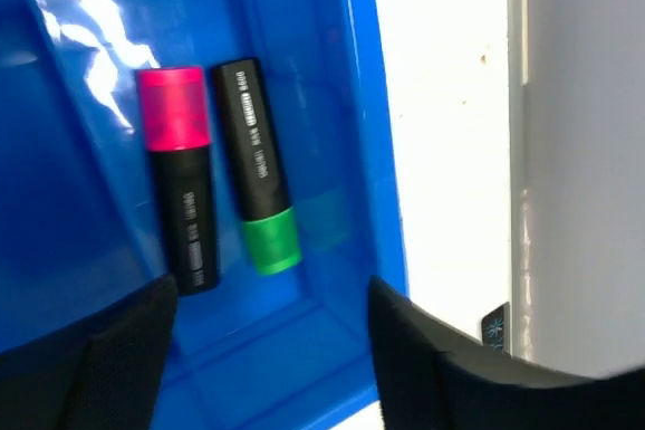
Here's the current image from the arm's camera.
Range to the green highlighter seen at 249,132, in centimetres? 19.9 centimetres from the camera.
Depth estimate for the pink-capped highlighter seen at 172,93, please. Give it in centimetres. The camera is 17.7 centimetres from the pink-capped highlighter seen at 172,93.
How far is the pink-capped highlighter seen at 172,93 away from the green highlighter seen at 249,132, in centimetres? approx 3.8 centimetres
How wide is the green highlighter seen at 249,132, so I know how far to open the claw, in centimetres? Best guess: 2.4 centimetres.
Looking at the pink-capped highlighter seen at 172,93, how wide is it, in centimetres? 2.5 centimetres
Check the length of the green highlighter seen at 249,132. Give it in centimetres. Roughly 10.4 centimetres at its longest.
